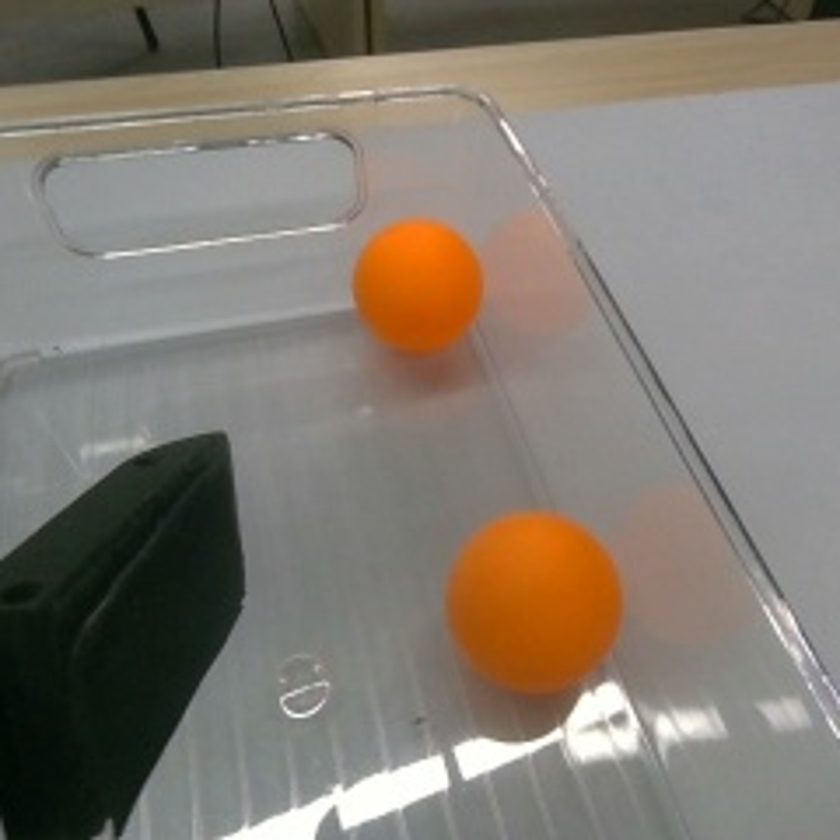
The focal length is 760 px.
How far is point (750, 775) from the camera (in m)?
0.181
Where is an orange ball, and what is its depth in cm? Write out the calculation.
Location: (533, 586)
Edges: (535, 512), (535, 691)
Span in pixels = 691 - 512 = 179 px
Physical span ~ 3.9 cm
Distance = focal length * physical span / span in pixels = 760 * 3.9 / 179 = 16.6 cm
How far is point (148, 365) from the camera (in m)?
0.243
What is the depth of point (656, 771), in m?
0.180
